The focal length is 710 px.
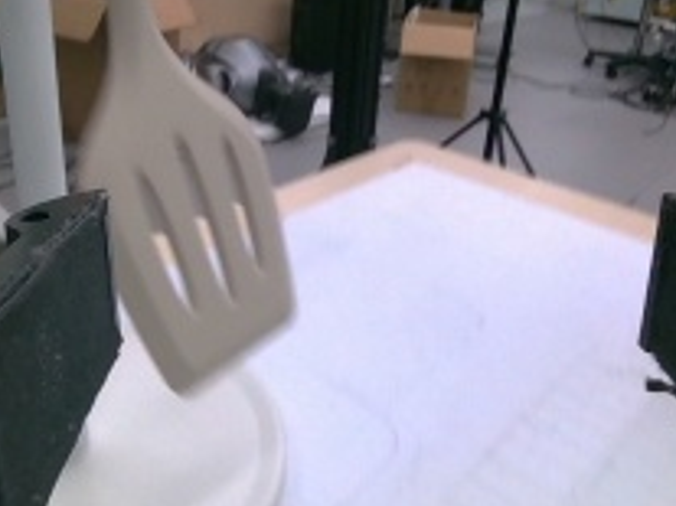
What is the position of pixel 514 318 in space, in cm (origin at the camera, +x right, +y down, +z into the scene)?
(12.0, 4.4, 49.5)

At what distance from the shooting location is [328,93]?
301.2 cm

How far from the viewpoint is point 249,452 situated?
13.95 inches

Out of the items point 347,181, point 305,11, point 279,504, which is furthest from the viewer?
point 305,11

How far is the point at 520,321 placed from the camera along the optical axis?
490mm

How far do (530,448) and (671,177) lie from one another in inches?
94.36

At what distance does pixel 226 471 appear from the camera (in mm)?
342

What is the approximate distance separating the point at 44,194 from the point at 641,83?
3.699 metres

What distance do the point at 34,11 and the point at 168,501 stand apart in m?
0.216

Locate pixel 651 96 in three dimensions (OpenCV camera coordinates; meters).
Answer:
(1.486, -0.749, 3.374)

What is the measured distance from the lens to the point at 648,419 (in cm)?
41.3

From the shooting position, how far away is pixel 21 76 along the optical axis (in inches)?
9.79

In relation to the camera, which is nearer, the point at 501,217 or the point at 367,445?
the point at 367,445

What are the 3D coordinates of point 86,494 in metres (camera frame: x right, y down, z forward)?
(-0.113, 0.108, 0.322)

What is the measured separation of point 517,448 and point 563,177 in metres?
2.184

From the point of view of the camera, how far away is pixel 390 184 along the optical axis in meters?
0.676

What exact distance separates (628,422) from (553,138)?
2533 millimetres

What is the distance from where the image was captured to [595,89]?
342.5 cm

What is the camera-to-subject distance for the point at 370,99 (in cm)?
156.3

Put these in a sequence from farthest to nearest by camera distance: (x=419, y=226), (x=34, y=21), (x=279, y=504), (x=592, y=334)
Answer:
1. (x=419, y=226)
2. (x=592, y=334)
3. (x=279, y=504)
4. (x=34, y=21)

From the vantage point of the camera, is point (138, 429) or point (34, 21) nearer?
point (34, 21)

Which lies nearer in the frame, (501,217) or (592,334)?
(592,334)

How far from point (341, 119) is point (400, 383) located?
3.985ft
